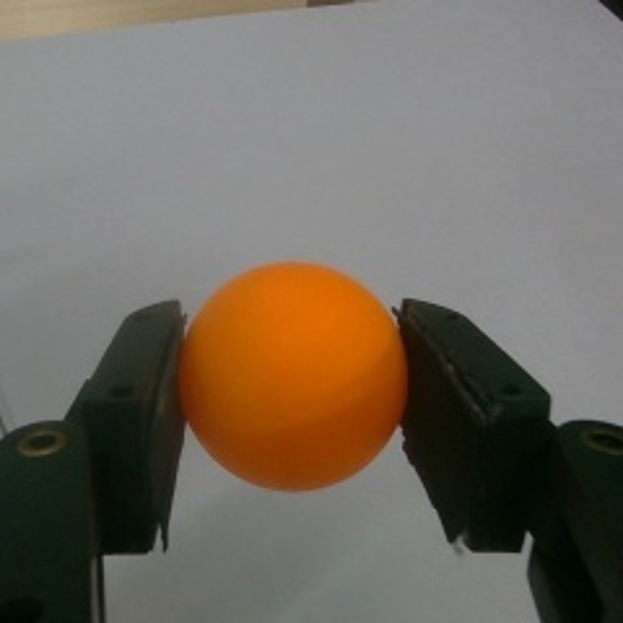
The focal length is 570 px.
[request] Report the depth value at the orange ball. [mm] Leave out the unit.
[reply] 75
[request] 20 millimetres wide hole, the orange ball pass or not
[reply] No.
